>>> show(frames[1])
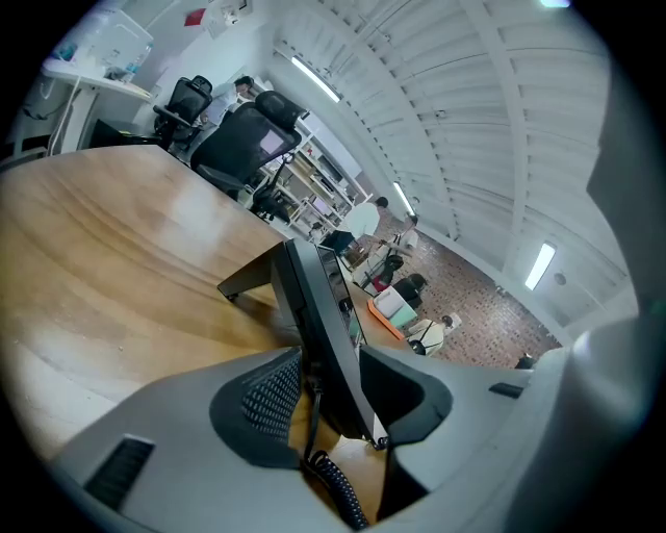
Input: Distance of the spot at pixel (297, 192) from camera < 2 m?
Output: No.
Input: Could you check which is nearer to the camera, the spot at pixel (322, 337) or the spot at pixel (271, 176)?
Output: spot at pixel (322, 337)
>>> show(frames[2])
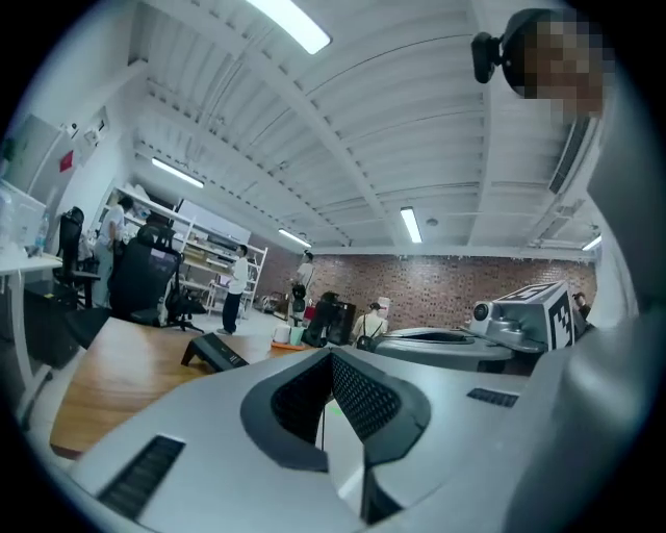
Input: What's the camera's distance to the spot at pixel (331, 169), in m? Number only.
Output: 2.15
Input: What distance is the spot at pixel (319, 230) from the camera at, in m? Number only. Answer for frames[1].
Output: 3.56
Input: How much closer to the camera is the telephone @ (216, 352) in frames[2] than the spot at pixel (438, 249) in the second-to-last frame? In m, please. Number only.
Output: 3.03
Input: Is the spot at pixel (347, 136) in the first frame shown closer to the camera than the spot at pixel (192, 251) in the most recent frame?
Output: No.
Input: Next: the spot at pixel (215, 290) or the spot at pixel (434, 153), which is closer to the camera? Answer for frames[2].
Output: spot at pixel (434, 153)
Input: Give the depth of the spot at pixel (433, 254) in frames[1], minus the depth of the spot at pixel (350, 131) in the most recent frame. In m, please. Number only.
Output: 1.88
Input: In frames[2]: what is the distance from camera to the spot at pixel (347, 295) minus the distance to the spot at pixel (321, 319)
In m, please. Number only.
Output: 1.87
